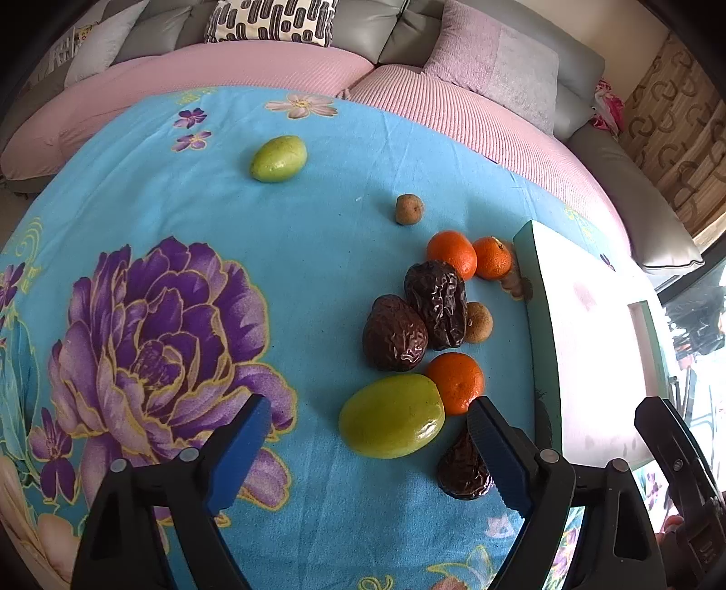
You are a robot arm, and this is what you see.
Q1. Of the blue flowered cloth at 318,254 and the large green fruit at 391,422, which sits deeper in the scene?
A1. blue flowered cloth

Q2. What's the depth to the smaller green fruit at 278,159? I need it in mm.
A2. 181

Q3. Determine whether the large green fruit at 391,422 is wider than 100 millimetres.
A3. No.

